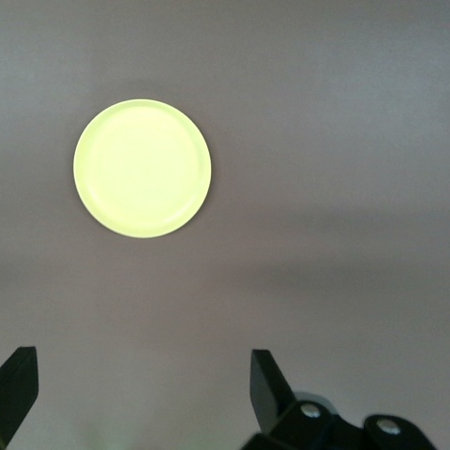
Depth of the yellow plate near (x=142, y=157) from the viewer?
Its depth is about 486 mm.
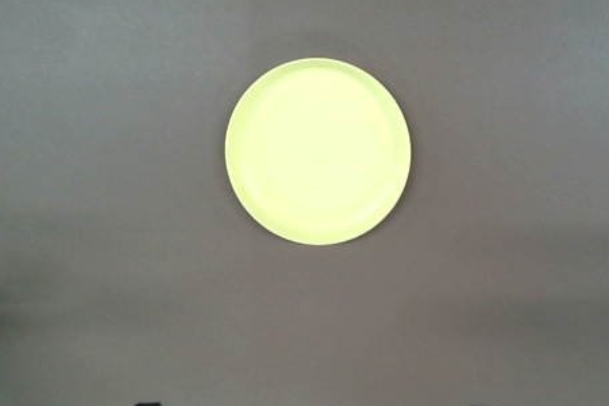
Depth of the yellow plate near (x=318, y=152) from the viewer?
Its depth is about 523 mm.
